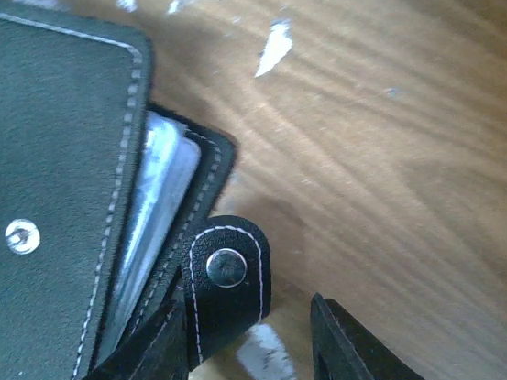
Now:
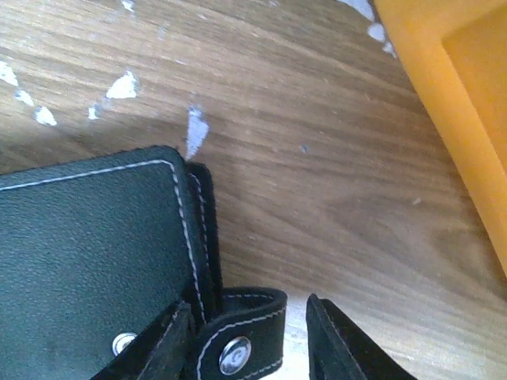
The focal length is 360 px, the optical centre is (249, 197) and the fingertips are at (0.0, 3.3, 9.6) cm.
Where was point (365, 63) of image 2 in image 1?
[488, 10]
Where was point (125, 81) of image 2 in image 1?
out of view
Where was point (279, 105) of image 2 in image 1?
[375, 37]
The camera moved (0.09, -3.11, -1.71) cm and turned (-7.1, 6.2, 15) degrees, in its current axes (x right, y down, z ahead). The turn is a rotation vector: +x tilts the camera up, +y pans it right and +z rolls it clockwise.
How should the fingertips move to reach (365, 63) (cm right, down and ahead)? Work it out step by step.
Same point in image 1: (488, 10)
Lens distortion: small
Corrected for the turn = (488, 10) rotated by (7.1, -6.2, -15) degrees = (391, -91)
Shift in y = -91 - 63 = -154 px
Pixels from centre = -91 - 197 = -288 px
Depth = (focal length × move down - pixels from centre × move ahead) / shift = (360 × (-3.11) - (-288) × (-1.71)) / (-154) = (-1119.6 - 492.48) / (-154) = -1612.08 / (-154) = 10.5 cm
Right of the camera = (x - centre x) × depth / focal length = (365 - 249) × 10.5 / 360 = 3.4 cm
Down from the camera = (y - centre y) × depth / focal length = (63 - 197) × 10.5 / 360 = -3.9 cm
From the fingertips = (right, down, depth) - fingertips = (3.4, -3.9, 10.5) - (0.0, 3.3, 9.6) = (3.4, -7.2, 0.9) cm
If I closed now, would that point be between the fingertips? no
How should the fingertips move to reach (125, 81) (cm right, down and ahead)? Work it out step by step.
Same point in image 1: out of view, so can't triangulate
Depth ≈ 10.4 cm
Right of the camera = (x - centre x) × depth / focal length = (125 - 249) × 10.4 / 360 = -3.6 cm
Down from the camera = (y - centre y) × depth / focal length = (81 - 197) × 10.4 / 360 = -3.4 cm
From the fingertips = (right, down, depth) - fingertips = (-3.6, -3.4, 10.4) - (0.0, 3.3, 9.6) = (-3.6, -6.7, 0.8) cm
If I closed now, would that point be between the fingertips? no
